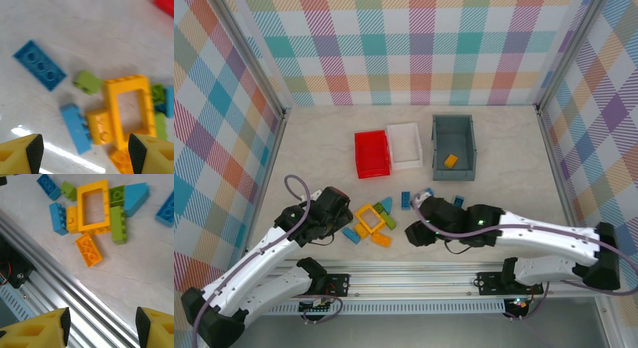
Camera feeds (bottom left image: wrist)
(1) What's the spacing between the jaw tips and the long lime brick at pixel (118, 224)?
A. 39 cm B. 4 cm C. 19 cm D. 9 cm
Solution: C
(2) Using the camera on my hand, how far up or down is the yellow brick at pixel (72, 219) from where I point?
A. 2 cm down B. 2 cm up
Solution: B
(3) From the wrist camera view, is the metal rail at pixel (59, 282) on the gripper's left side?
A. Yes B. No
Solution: A
